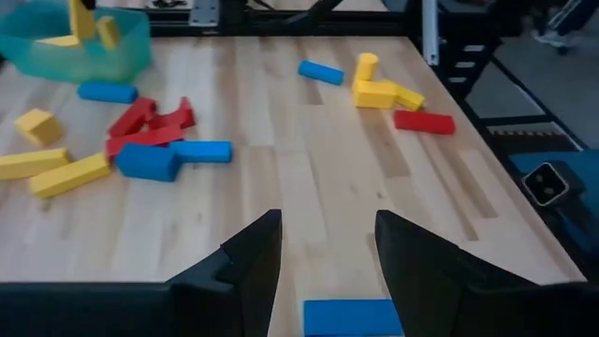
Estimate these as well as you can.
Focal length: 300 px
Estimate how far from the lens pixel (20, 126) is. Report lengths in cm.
The camera is 36 centimeters from pixel (20, 126).

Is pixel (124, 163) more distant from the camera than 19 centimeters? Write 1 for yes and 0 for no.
1

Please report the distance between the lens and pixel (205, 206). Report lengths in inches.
It's about 14 inches away.

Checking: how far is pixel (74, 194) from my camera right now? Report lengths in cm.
34 centimeters, roughly.

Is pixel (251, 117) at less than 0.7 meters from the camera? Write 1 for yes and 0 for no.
1

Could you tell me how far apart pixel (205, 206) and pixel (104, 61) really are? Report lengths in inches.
Looks like 11 inches.

